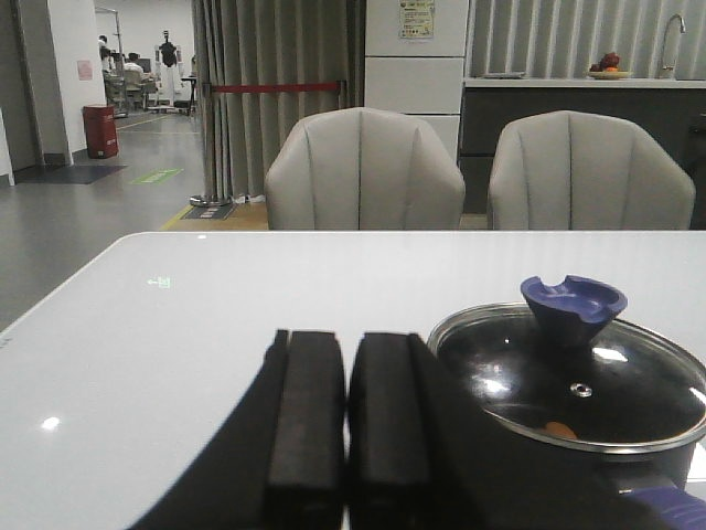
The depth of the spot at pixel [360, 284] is 70.5 centimetres.
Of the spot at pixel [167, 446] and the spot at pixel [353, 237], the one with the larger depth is the spot at pixel [353, 237].
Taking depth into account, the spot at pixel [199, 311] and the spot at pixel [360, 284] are 20.4 centimetres apart.
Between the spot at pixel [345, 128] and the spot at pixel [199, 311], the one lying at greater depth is the spot at pixel [345, 128].
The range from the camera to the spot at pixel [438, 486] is 7.6 centimetres.
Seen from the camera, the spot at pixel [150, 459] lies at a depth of 39.6 centimetres.
